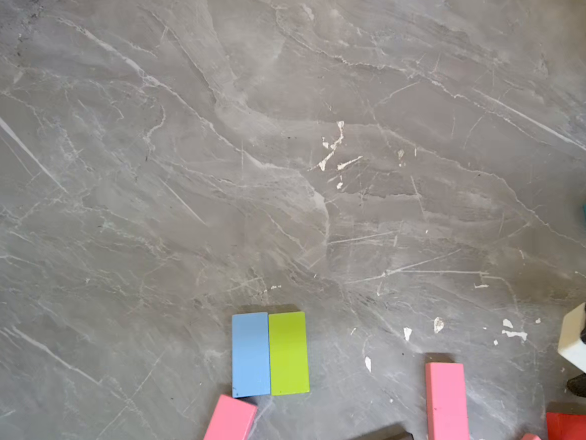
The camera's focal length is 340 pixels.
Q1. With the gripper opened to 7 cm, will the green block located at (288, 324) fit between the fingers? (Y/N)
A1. Y

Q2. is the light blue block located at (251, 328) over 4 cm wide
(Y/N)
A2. N

